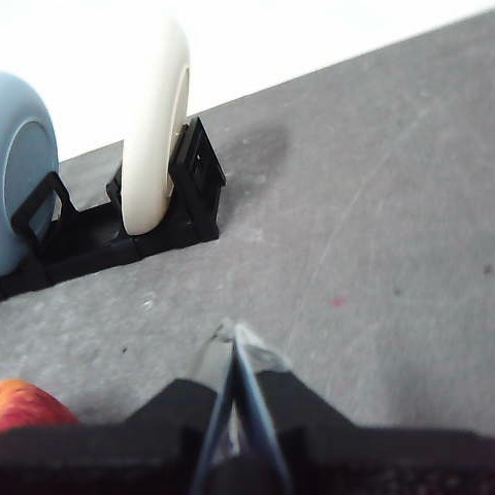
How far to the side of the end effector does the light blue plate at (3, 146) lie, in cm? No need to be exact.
Left: 20 cm.
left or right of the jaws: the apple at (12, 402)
Left.
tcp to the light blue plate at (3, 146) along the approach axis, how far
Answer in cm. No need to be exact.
Approx. 29 cm.
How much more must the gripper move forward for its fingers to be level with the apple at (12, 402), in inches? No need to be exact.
Approx. 3 in.
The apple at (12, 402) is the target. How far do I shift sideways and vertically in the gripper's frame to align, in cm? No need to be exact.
Left: 11 cm, down: 9 cm.
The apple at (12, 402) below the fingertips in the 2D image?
Yes.
